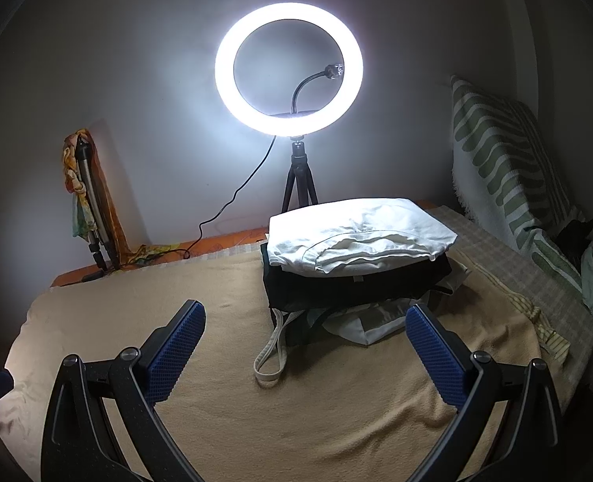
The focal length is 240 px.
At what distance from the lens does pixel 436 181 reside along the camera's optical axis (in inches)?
27.68

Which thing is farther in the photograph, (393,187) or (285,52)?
(393,187)

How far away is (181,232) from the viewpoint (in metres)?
0.545

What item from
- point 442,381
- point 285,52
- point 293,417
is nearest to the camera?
point 442,381

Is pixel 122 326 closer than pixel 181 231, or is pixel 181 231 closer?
pixel 122 326

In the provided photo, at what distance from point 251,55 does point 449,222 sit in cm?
61.7

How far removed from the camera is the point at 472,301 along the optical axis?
296 millimetres

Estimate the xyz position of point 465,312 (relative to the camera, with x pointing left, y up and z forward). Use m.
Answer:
(-0.248, -0.107, 0.283)

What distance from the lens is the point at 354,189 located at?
63.3 cm

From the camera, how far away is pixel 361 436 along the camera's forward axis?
0.559 feet

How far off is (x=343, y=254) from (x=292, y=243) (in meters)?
0.064

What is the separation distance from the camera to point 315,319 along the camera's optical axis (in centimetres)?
27.3

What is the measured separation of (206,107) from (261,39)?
190 millimetres

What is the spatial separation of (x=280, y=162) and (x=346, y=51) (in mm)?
288

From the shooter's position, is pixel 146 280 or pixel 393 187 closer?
pixel 146 280

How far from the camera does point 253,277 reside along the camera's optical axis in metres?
0.397

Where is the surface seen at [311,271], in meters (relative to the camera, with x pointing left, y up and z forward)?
(-0.017, -0.035, 0.273)

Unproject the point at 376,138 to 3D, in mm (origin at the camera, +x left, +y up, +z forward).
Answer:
(-210, 272, 579)

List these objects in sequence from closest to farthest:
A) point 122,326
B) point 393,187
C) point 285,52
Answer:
point 122,326, point 285,52, point 393,187

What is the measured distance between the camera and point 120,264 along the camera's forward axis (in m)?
0.470

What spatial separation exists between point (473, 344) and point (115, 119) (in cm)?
75.6

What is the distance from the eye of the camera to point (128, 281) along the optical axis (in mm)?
393

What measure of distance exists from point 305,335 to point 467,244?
0.399m
